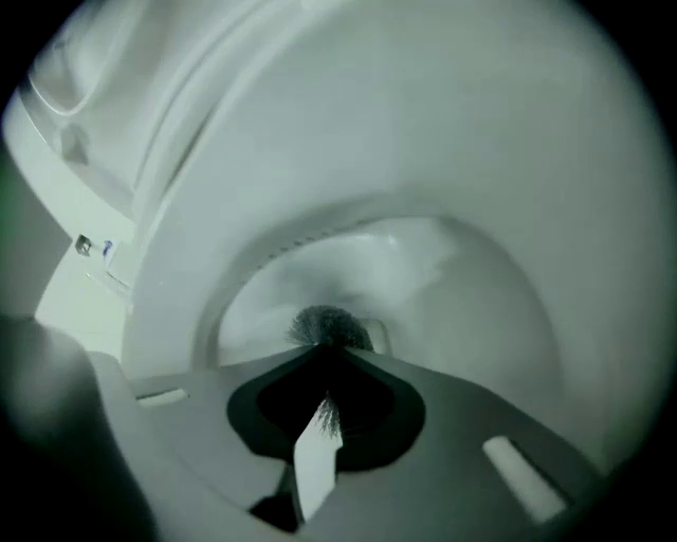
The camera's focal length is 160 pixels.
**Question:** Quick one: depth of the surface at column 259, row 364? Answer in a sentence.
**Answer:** The surface at column 259, row 364 is at a depth of 7.0 centimeters.

